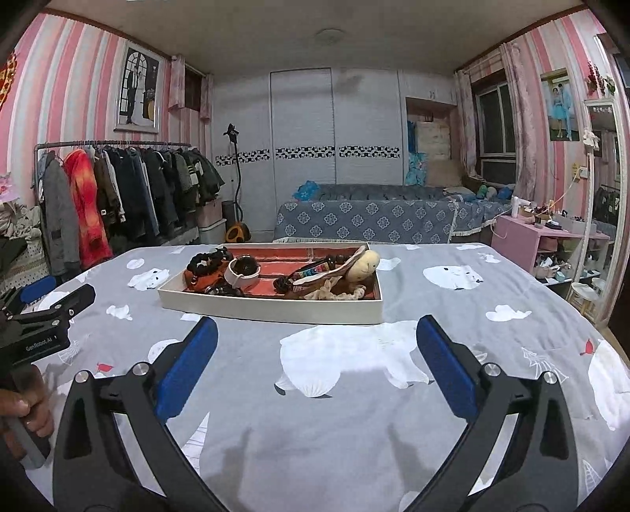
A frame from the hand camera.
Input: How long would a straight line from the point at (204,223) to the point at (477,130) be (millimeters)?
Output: roughly 3965 millimeters
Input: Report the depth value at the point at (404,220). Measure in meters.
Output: roughly 1.565 meters
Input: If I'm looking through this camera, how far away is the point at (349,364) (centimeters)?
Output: roughly 22.1 centimeters
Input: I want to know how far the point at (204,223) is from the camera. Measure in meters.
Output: roughly 2.776 meters
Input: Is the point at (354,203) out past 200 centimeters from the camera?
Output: nope
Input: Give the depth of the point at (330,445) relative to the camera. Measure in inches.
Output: roughly 5.3 inches
